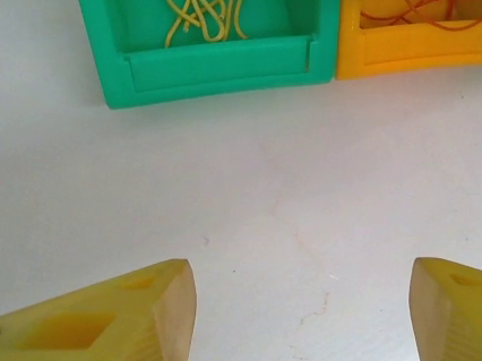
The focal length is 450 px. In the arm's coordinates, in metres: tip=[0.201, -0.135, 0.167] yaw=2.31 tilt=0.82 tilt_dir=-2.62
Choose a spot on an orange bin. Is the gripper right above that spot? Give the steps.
Orange bin: pixel (476, 26)
Going straight down, the gripper lands at: (238, 279)
Offset right in the image ≈ 0.128 m
Offset up in the image ≈ 0.136 m
Image right, in the arm's axes = (cos(yaw), sin(yaw)) = (cos(2.31), sin(2.31)) = (-0.674, 0.739)
Image up, in the arm's axes = (-sin(yaw), cos(yaw)) = (-0.739, -0.674)
Move = offset right × image right + offset up × image up = 0.128 × (-0.674, 0.739) + 0.136 × (-0.739, -0.674) = (-0.187, 0.003) m
Goal = tip + move = (0.201, -0.135) + (-0.187, 0.003) = (0.014, -0.132) m
Length of the move = √((-0.187)² + 0.003²) = 0.187 m
Lined up (within 0.02 m)? 0.187 ≥ 0.02, so no
